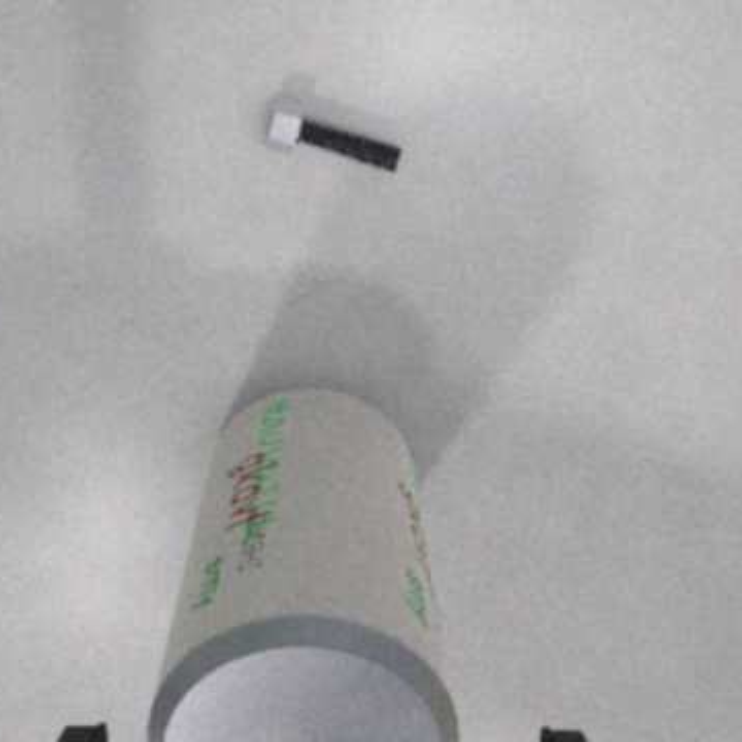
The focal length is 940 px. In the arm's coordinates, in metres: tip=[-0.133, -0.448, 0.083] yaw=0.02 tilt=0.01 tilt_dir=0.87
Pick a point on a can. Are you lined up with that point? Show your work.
Can: pixel (306, 588)
Spot straight below the gripper: (324, 355)
Offset right in the image ≈ -0.003 m
Offset up in the image ≈ -0.009 m
Image right, in the arm's axes = (cos(yaw), sin(yaw)) = (cos(0.02), sin(0.02)) = (1.000, 0.020)
Image up, in the arm's axes = (-sin(yaw), cos(yaw)) = (-0.020, 1.000)
Move = offset right · image right + offset up · image up = -0.003 · (1.000, 0.020) + (-0.009) · (-0.020, 1.000) = (-0.003, -0.009) m
New position = tip + move = (-0.133, -0.448) + (-0.003, -0.009) = (-0.136, -0.457) m
Distance to move = √((-0.003)² + (-0.009)²) = 0.009 m
Lined up (within 0.02 m)? 0.009 < 0.02, so yes
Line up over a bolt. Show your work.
Bolt: pixel (318, 137)
Spot straight below the gripper: (324, 355)
Offset right in the image ≈ -0.002 m
Offset up in the image ≈ 0.068 m
Image right, in the arm's axes = (cos(yaw), sin(yaw)) = (cos(0.02), sin(0.02)) = (1.000, 0.020)
Image up, in the arm's axes = (-sin(yaw), cos(yaw)) = (-0.020, 1.000)
Move = offset right · image right + offset up · image up = -0.002 · (1.000, 0.020) + 0.068 · (-0.020, 1.000) = (-0.003, 0.068) m
New position = tip + move = (-0.133, -0.448) + (-0.003, 0.068) = (-0.136, -0.380) m
Distance to move = √((-0.003)² + 0.068²) = 0.068 m
Lined up to begin with (within 0.02 m)? 0.068 ≥ 0.02, so no
